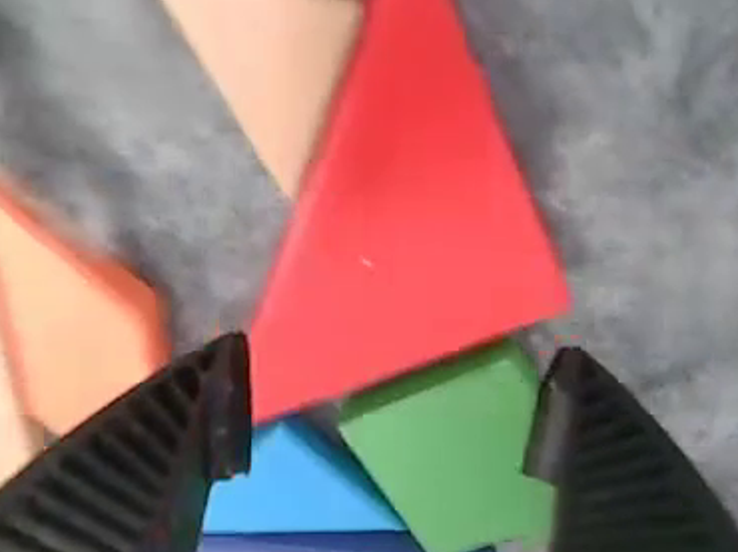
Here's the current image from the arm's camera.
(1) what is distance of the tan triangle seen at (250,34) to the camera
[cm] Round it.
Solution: 13 cm
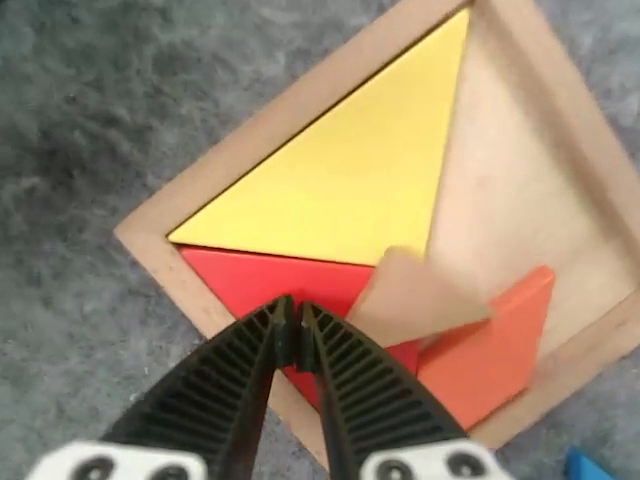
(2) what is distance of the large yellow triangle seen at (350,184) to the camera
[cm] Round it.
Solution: 12 cm
